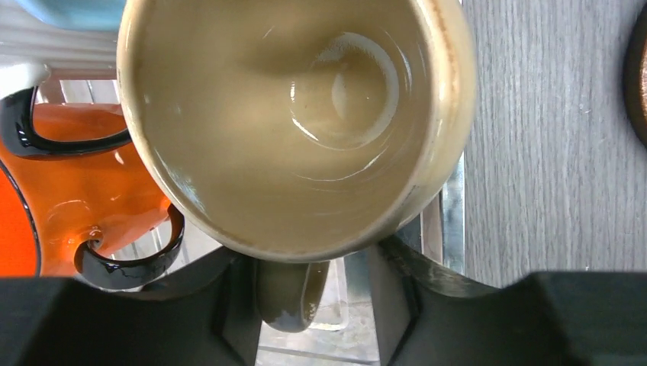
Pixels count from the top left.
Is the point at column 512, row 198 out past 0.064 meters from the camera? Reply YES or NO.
YES
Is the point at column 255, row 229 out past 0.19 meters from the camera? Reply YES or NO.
NO
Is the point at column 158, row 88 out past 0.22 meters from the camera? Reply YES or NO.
NO
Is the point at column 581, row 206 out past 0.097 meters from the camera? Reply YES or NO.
YES
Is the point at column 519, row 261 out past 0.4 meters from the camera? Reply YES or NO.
NO
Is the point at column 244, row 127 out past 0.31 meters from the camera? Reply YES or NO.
NO
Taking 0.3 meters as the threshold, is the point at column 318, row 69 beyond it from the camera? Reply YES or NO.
NO
